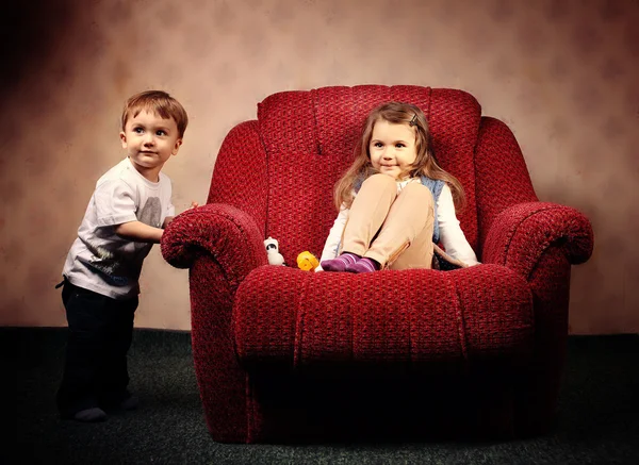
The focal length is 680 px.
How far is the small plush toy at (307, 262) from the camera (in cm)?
216.6
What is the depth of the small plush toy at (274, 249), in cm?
215.0
